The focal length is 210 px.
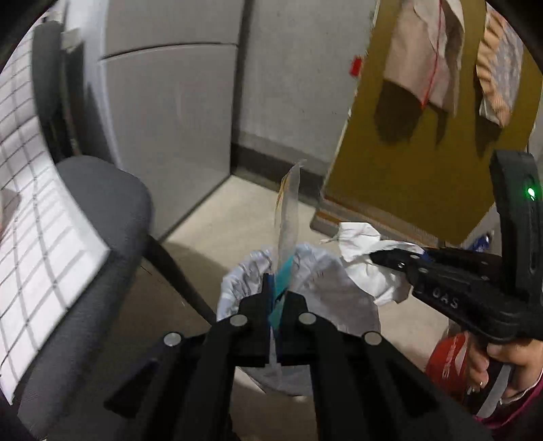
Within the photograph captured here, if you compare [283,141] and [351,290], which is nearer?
[351,290]

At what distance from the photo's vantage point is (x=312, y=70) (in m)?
0.577

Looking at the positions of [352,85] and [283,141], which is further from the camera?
[283,141]

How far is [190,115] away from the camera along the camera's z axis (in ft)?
1.747

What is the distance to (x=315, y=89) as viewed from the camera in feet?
2.053

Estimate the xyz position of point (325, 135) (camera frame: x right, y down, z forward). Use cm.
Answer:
(21.1, -36.2, 73.2)

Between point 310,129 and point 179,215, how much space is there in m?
0.595

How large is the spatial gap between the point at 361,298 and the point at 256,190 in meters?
0.696

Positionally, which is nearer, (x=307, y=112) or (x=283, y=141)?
(x=307, y=112)

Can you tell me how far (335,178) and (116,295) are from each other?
2.635 feet

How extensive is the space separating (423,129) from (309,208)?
1.895 ft

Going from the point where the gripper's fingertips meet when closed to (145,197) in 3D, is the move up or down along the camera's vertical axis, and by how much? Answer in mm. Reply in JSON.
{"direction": "up", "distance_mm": 63}

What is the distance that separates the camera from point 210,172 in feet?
2.601

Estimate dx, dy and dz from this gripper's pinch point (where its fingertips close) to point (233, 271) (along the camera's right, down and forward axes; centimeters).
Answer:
(-6.1, 3.6, 20.3)

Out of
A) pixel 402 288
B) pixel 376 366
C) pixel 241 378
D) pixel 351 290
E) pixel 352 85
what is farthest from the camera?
pixel 352 85

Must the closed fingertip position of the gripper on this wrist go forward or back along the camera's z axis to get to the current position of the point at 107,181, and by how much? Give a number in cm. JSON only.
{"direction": "forward", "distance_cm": 3.1}

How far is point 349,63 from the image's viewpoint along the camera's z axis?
20.06 inches

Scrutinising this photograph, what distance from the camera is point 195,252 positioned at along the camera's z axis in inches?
26.23

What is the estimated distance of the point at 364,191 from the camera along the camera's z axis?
30.06 inches

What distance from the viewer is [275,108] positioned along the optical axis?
2.422ft

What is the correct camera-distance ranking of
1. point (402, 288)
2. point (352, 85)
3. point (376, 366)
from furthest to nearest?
1. point (352, 85)
2. point (402, 288)
3. point (376, 366)

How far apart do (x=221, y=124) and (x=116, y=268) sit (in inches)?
28.64

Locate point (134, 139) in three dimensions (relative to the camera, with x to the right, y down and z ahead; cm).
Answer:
(-33.0, -21.5, 39.2)

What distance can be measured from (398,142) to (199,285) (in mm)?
801

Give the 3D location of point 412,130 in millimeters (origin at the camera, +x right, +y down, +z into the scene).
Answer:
(466, -325, 520)

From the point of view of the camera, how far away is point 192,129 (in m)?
0.574

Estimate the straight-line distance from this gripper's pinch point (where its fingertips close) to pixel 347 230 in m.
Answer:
0.088
